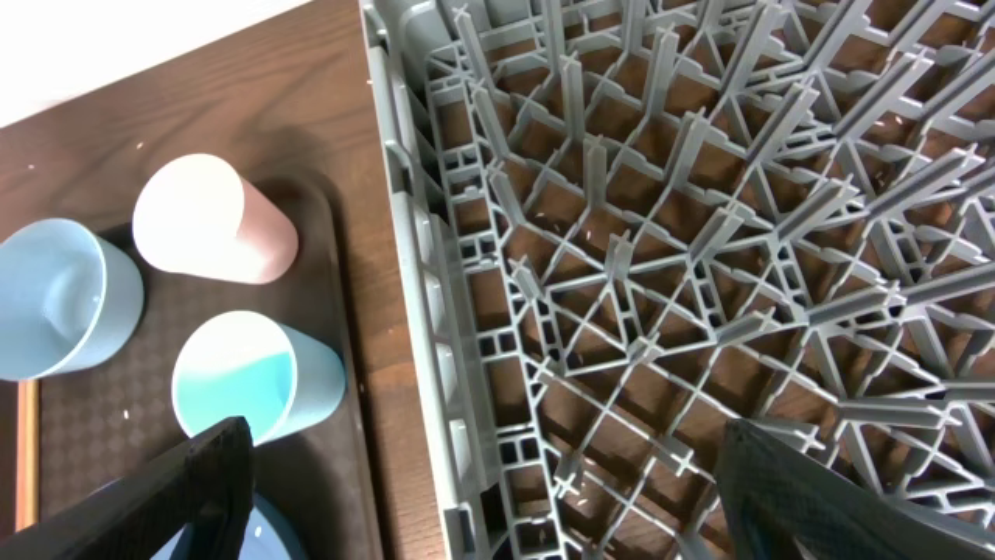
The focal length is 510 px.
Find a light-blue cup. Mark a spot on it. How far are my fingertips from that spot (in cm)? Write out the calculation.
Where the fingertips would meet: at (491, 462), depth ≈ 9.5 cm
Light-blue cup: at (70, 280), depth ≈ 41.2 cm
Ahead = object depth - fingertip depth = 41.2 - 9.5 = 31.7 cm
Right of the fingertips ≈ -34.8 cm
Down from the fingertips ≈ -3.2 cm
Total distance = √(ahead² + right² + down²) = √(31.7² + (-34.8)² + (-3.2)²) = 47.2 cm
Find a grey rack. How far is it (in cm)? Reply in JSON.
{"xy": [841, 234], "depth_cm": 30.0}
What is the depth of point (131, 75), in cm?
46.0
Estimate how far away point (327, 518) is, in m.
0.33
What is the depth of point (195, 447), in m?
0.08
